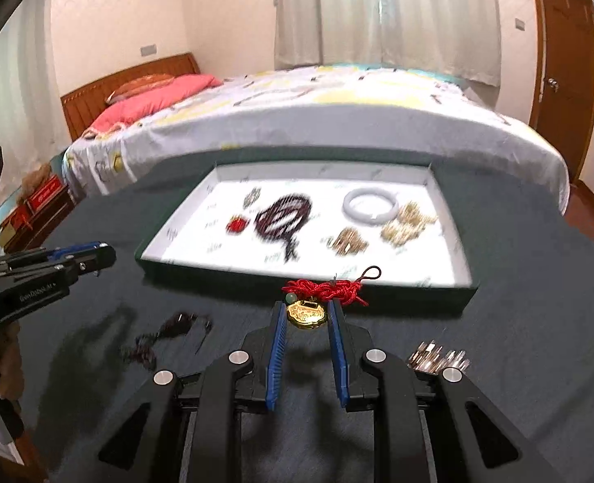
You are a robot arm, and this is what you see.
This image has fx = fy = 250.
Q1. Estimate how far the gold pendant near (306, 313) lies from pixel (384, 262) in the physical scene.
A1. approx. 13 centimeters

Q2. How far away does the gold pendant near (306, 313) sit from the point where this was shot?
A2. approx. 13 centimeters

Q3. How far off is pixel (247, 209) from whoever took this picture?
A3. approx. 32 centimeters

